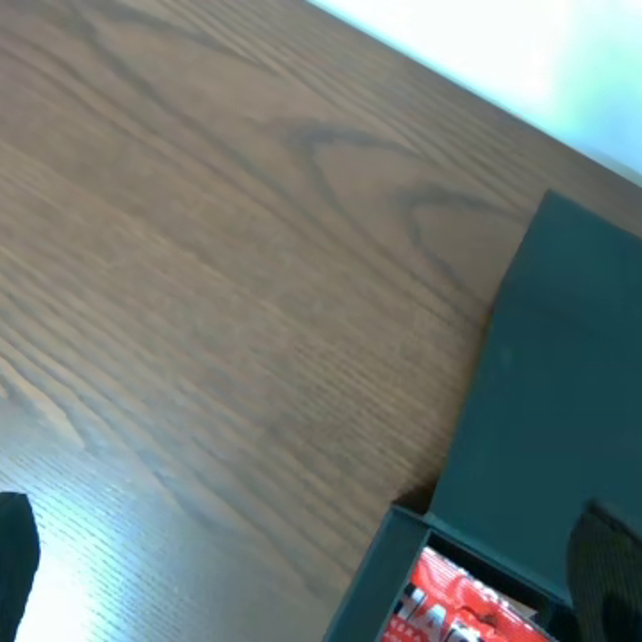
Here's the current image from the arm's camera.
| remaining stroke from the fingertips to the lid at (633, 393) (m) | 0.239 |
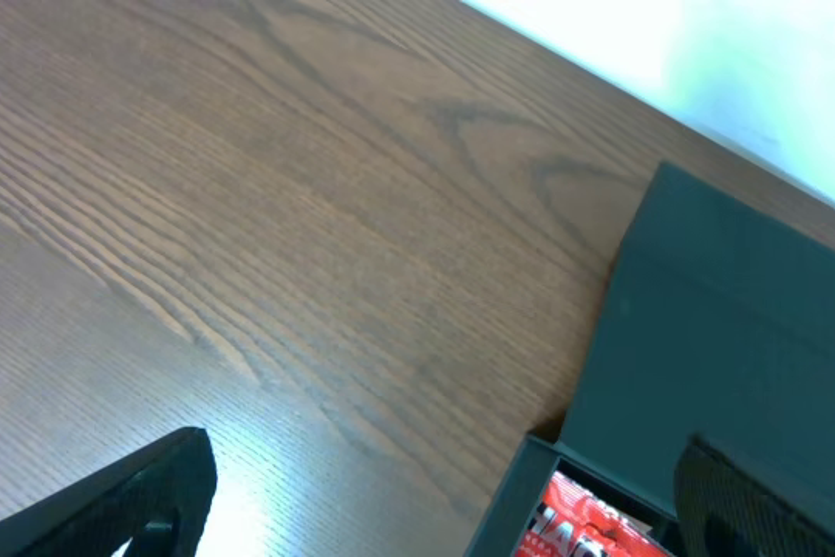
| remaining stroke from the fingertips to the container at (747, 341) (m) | 0.238 |
